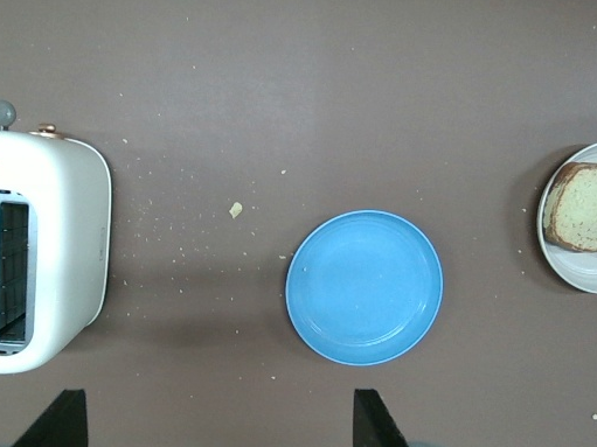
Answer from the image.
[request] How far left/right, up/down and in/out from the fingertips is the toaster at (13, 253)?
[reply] Left by 8.6 inches, then up by 0.5 inches, then forward by 10.7 inches
